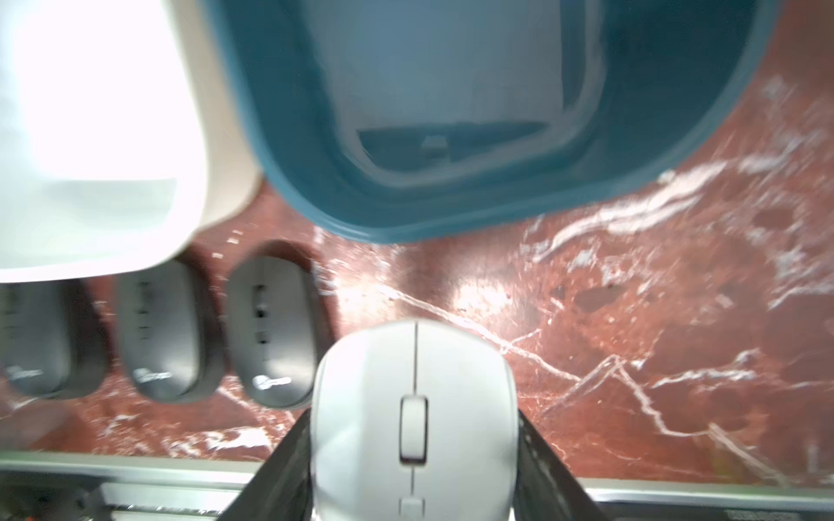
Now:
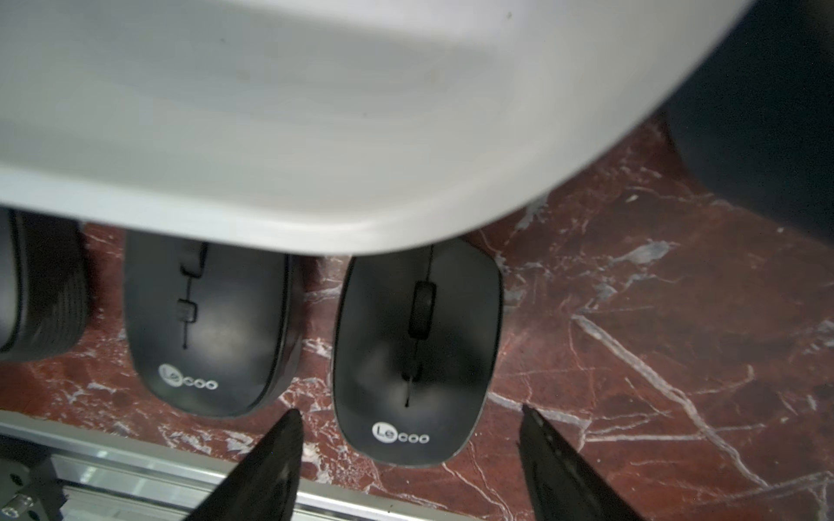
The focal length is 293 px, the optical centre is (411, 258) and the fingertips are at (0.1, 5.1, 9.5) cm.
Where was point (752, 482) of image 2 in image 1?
[567, 379]
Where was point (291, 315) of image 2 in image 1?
[205, 327]
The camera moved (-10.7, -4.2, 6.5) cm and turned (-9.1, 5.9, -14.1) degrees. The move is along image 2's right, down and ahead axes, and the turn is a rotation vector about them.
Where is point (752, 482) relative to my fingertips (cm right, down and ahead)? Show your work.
Match in image 1: (567, 379)
Lens distortion: small
Without the rotation = (567, 379) rotated by (9.1, -5.9, 14.1) degrees = (498, 351)
Shift in x = 498 - 752 = -254 px
Pixels from centre = 498 - 411 = 87 px
Depth = (focal length * move right - pixels from centre * move ahead) / shift = (293 * (-10.7) - 87 * 6.5) / (-254) = (-3135.1 - 565.5) / (-254) = -3700.6 / (-254) = 14.6 cm
Right of the camera ~ 17.1 cm
Down from the camera ~ 10.4 cm
From the fingertips = (right, down, depth) - fingertips = (17.1, 10.4, 14.6) - (0.1, 5.1, 9.5) = (17.0, 5.3, 5.1) cm
Between the fingers? no
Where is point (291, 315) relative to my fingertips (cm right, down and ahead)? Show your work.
Match in image 1: (205, 327)
Lens distortion: small
Without the rotation = (205, 327) rotated by (9.1, -5.9, 14.1) degrees = (153, 224)
Shift in x = 153 - 291 = -138 px
Pixels from centre = 153 - 411 = -258 px
Depth = (focal length * move right - pixels from centre * move ahead) / shift = (293 * (-10.7) - (-258) * 6.5) / (-138) = (-3135.1 - (-1677)) / (-138) = -1458.1 / (-138) = 10.6 cm
Right of the camera ~ -4.3 cm
Down from the camera ~ 1.9 cm
From the fingertips = (right, down, depth) - fingertips = (-4.3, 1.9, 10.6) - (0.1, 5.1, 9.5) = (-4.4, -3.2, 1.1) cm
Between the fingers? no
